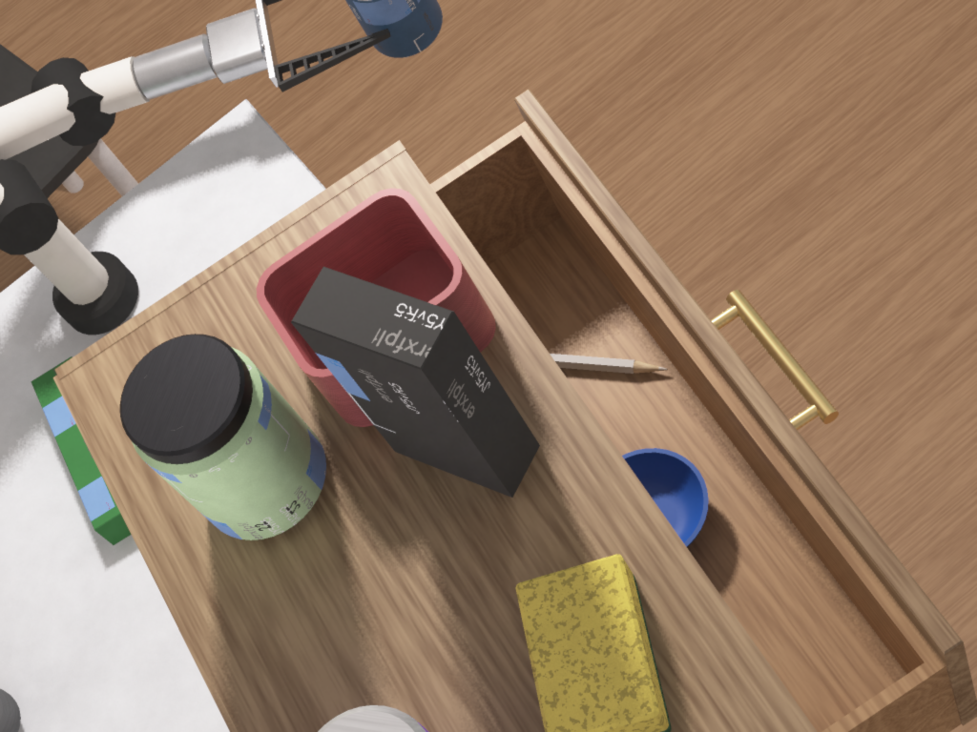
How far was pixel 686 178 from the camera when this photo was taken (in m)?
2.639

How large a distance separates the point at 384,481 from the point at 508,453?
9.3 centimetres

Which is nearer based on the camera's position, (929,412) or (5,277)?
(929,412)

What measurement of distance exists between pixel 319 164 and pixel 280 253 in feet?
5.419

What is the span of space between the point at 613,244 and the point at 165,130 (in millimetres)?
1900

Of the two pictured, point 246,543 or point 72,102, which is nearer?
point 246,543

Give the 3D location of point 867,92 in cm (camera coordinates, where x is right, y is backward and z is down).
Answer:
(52.9, -261.6, -38.1)

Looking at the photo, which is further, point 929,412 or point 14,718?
point 929,412

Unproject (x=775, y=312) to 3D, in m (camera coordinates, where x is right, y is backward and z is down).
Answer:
(0.382, -2.501, -0.072)

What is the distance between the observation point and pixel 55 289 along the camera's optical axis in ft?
5.873

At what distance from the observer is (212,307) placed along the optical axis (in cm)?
121.0

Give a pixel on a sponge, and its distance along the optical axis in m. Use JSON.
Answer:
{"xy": [592, 650], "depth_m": 0.990}

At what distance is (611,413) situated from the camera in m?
1.251

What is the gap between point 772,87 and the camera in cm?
266.7

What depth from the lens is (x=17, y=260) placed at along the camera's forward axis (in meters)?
2.933

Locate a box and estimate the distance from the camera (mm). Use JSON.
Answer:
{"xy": [417, 379], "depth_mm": 962}

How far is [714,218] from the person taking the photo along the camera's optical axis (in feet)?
8.515

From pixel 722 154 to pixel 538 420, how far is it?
1.601 meters

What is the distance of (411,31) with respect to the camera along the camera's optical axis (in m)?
1.740
